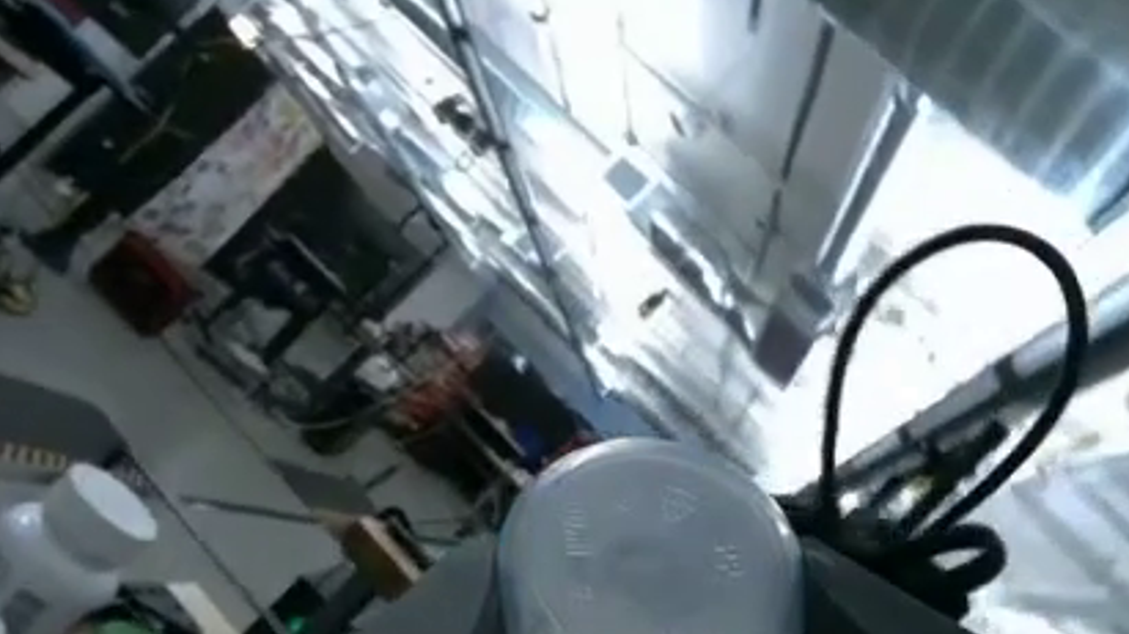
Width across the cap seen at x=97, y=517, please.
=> 4.7 centimetres
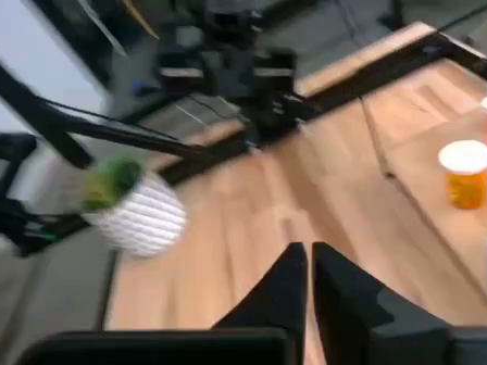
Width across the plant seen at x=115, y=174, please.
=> 6.4 centimetres
